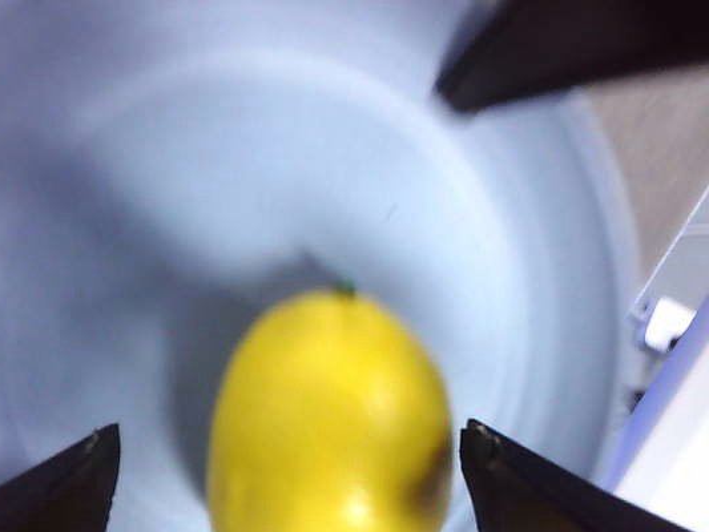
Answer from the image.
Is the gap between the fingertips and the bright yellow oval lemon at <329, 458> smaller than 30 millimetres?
Yep

